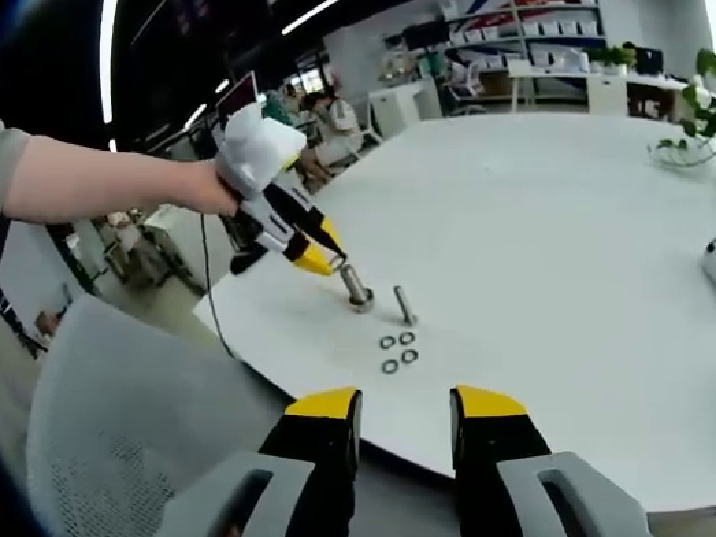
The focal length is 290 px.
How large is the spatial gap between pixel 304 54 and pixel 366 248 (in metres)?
6.29

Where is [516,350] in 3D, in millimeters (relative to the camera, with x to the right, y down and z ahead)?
(161, 86, 259)

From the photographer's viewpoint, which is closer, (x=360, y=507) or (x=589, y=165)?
(x=360, y=507)

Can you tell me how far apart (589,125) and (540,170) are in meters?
0.44

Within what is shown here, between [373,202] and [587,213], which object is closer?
[587,213]

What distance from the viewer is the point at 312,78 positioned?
16.778ft

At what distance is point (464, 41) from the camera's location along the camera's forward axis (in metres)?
3.91

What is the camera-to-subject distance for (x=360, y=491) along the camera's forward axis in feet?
0.71

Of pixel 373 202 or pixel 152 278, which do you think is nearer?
pixel 373 202

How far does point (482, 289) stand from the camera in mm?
340

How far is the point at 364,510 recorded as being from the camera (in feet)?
0.65

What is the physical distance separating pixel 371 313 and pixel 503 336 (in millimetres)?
174

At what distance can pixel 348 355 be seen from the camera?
1.130 ft

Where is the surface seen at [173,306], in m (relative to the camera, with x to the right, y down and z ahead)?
(-2.049, 0.415, 2.707)

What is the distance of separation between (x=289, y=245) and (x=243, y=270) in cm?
38.8

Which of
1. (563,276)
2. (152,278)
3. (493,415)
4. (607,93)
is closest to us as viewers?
(493,415)

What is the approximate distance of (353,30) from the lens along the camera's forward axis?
4.47 meters

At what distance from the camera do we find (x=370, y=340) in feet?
1.15

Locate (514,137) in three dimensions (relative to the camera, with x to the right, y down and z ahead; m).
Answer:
(0.451, -0.390, 0.704)

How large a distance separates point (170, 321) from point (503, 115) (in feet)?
10.23

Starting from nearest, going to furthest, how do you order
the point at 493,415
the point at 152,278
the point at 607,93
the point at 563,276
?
1. the point at 493,415
2. the point at 563,276
3. the point at 607,93
4. the point at 152,278

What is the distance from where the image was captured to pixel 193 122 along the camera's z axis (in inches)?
181.03

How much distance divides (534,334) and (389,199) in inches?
18.00
